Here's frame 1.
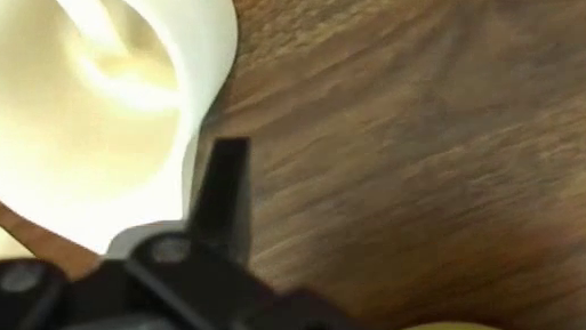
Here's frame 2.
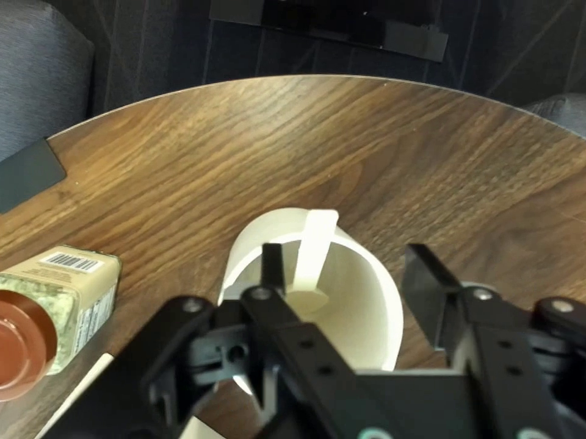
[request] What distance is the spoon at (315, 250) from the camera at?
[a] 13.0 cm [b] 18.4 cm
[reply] [b] 18.4 cm
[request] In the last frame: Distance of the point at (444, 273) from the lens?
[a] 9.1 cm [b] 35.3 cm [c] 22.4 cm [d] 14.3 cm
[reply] [d] 14.3 cm
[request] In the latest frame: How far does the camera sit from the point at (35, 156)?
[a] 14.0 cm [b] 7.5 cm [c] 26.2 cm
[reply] [c] 26.2 cm
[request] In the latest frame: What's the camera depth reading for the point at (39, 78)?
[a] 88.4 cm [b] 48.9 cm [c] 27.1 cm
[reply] [a] 88.4 cm
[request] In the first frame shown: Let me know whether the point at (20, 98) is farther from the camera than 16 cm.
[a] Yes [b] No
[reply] [a] Yes
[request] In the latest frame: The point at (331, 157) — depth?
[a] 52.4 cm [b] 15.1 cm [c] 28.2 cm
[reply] [c] 28.2 cm
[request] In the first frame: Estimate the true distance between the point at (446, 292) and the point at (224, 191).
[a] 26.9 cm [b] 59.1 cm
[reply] [a] 26.9 cm
